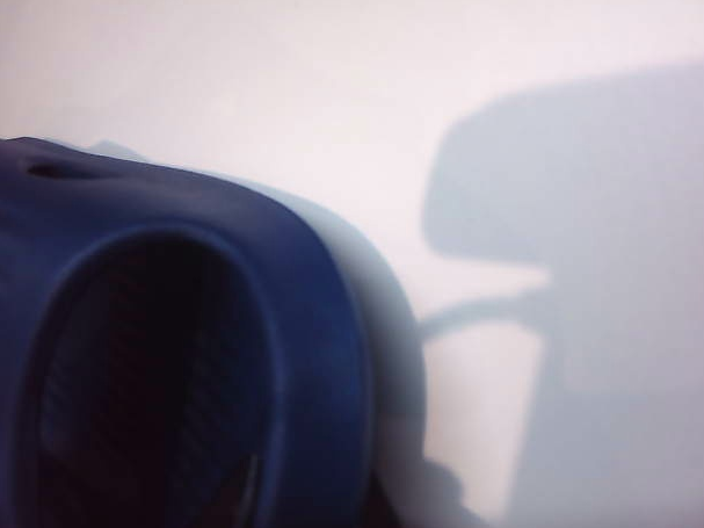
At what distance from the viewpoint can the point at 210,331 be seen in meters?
0.114

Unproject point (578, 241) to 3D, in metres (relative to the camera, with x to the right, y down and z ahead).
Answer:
(0.032, -0.003, 0.074)

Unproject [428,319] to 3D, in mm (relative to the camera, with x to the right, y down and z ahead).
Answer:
(13, 10, 91)

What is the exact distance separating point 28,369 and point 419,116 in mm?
80

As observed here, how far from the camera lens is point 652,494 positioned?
6.8cm

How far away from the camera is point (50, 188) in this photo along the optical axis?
0.107 m

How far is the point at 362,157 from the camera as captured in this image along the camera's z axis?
100mm

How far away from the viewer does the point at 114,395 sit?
0.386 ft

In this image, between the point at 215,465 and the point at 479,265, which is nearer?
the point at 479,265

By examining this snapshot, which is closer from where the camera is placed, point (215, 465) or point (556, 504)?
point (556, 504)

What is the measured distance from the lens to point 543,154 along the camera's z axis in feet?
0.249

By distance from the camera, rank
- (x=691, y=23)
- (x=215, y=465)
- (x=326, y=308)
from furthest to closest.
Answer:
(x=215, y=465)
(x=326, y=308)
(x=691, y=23)

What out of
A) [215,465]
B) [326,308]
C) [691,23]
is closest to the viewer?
[691,23]

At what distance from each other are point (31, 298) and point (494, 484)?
0.083 metres

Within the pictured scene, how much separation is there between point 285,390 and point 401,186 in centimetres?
4.0

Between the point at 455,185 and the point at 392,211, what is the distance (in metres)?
0.014

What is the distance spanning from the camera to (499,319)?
3.24 inches

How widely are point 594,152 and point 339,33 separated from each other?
0.188 ft

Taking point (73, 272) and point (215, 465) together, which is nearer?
point (73, 272)

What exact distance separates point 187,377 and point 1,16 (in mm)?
289

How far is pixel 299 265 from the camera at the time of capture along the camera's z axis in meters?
0.092

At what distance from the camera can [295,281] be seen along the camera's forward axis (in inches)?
3.53

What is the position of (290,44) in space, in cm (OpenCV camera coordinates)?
(-1.3, -4.8, 11.5)
